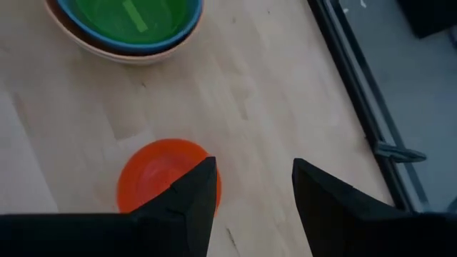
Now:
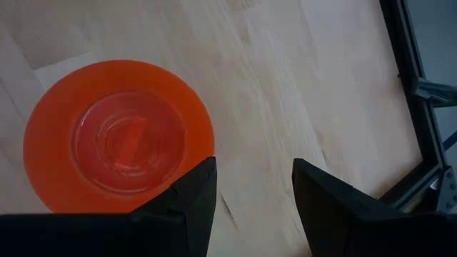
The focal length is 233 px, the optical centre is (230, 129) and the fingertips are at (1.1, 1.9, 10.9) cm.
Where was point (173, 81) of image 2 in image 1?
[197, 149]
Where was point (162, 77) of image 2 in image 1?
[189, 147]
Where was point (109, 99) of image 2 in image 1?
[158, 159]
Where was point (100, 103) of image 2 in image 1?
[151, 162]
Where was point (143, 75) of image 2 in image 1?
[179, 145]
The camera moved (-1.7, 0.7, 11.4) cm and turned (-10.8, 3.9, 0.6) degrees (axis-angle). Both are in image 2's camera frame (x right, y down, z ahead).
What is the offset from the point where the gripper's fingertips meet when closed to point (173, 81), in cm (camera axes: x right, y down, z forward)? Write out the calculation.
Match in image 1: (197, 149)
Lens distortion: small
Without the rotation = (197, 149) rotated by (10.8, -3.9, -0.6) degrees = (181, 105)
Disparity in y = 105 - 81 = 24 px
Pixels from centre = 105 - 129 = -24 px
Depth = (focal length * move down - pixels from centre * move ahead) / disparity = (233 * 0.7 - (-24) * 11.4) / 24 = (163.1 - (-273.6)) / 24 = 436.7 / 24 = 18.2 cm
Right of the camera = (x - centre x) * depth / focal length = (173 - 230) * 18.2 / 233 = -4.5 cm
Down from the camera = (y - centre y) * depth / focal length = (81 - 129) * 18.2 / 233 = -3.7 cm
Offset = (right, down, depth) - fingertips = (-4.5, -3.7, 18.2) - (1.1, 1.9, 10.9) = (-5.6, -5.6, 7.3) cm
Is that point where the fingertips would close? no
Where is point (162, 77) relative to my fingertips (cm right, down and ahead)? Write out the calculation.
Match in image 1: (189, 147)
Lens distortion: small
Without the rotation = (189, 147) rotated by (10.8, -3.9, -0.6) degrees = (172, 103)
Disparity in y = 103 - 77 = 26 px
Pixels from centre = 103 - 129 = -26 px
Depth = (focal length * move down - pixels from centre * move ahead) / disparity = (233 * 0.7 - (-26) * 11.4) / 26 = (163.1 - (-296.4)) / 26 = 459.5 / 26 = 17.7 cm
Right of the camera = (x - centre x) * depth / focal length = (162 - 230) * 17.7 / 233 = -5.2 cm
Down from the camera = (y - centre y) * depth / focal length = (77 - 129) * 17.7 / 233 = -4.0 cm
Offset = (right, down, depth) - fingertips = (-5.2, -4.0, 17.7) - (1.1, 1.9, 10.9) = (-6.3, -5.9, 6.8) cm
Is that point where the fingertips would close? no
